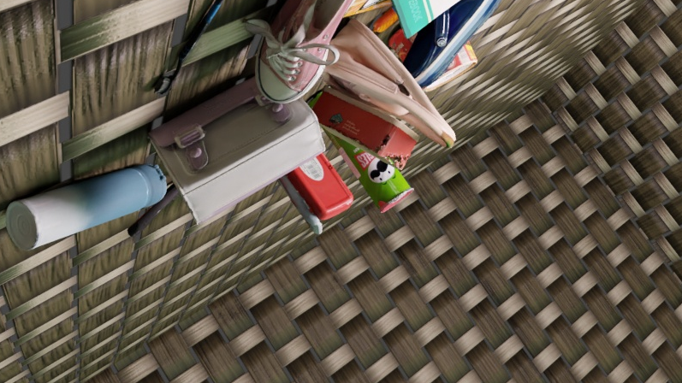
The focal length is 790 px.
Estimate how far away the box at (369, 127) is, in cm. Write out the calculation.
Edge pixels: (310, 100), (411, 153)
Actual span across the view ≈ 18.0 cm
Span in pixels = √((411 − 310)² + (153 − 100)²) = 114 px
Distance from the camera = focal length × actual span / span in pixels = 790 × 18.0 / 114 = 124.7 cm
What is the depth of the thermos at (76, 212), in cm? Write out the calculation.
Edge pixels: (6, 231), (165, 179)
Actual span across the view ≈ 22.3 cm
Span in pixels = √((165 − 6)² + (231 − 179)²) = 167 px
Distance from the camera = focal length × actual span / span in pixels = 790 × 22.3 / 167 = 105.5 cm
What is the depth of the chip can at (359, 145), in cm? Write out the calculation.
Edge pixels: (326, 86), (403, 199)
Actual span across the view ≈ 24.0 cm
Span in pixels = √((403 − 326)² + (199 − 86)²) = 137 px
Distance from the camera = focal length × actual span / span in pixels = 790 × 24.0 / 137 = 138.4 cm
